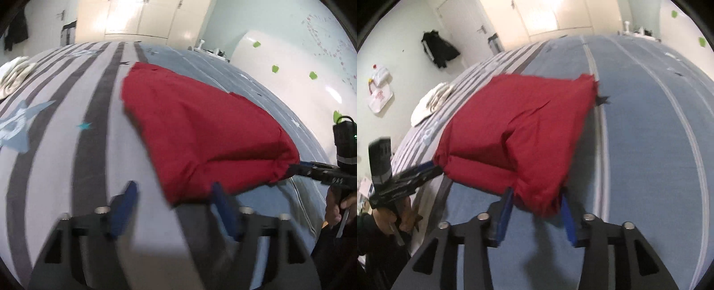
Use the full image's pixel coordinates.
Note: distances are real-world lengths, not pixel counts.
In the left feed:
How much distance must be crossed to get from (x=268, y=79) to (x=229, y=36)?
1.02 meters

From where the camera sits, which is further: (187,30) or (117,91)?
(187,30)

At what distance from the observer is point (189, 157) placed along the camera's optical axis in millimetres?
126

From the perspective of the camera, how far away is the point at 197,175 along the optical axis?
11.9 cm

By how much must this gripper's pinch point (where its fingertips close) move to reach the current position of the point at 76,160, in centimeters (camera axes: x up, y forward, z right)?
(1.5, 0.4, -12.1)

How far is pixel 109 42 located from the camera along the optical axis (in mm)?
771

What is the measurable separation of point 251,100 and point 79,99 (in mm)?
564

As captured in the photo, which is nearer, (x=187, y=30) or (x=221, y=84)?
(x=221, y=84)

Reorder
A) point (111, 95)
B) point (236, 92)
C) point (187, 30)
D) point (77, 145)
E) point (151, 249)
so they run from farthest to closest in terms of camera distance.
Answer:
point (187, 30), point (236, 92), point (111, 95), point (77, 145), point (151, 249)

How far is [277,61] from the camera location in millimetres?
713

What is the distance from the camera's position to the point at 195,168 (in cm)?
12.2

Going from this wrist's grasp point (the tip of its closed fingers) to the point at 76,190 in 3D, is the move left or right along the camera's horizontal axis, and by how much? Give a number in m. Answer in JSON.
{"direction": "left", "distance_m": 0.106}

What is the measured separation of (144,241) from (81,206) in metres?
0.07

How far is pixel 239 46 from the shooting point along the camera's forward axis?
1.07m

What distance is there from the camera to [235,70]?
2.962 ft

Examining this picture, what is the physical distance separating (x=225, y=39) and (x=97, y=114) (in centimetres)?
199.6

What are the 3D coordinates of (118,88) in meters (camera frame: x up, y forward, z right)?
(0.126, 0.268, -0.127)

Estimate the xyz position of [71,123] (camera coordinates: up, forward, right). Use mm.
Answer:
(34, 170, -166)

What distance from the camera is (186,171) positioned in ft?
0.39

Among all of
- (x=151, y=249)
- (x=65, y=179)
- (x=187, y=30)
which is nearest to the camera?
(x=151, y=249)

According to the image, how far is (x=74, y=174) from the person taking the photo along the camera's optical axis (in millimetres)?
122

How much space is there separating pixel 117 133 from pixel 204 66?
66.7cm

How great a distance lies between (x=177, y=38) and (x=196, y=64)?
1.19 m

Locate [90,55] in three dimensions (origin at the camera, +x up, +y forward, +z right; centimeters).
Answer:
(43.1, 45.5, -40.5)

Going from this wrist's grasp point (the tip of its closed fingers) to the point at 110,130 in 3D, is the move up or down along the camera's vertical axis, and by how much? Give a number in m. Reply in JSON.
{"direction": "up", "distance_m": 0.055}

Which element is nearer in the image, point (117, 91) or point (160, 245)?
point (160, 245)

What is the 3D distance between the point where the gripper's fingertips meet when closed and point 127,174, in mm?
54
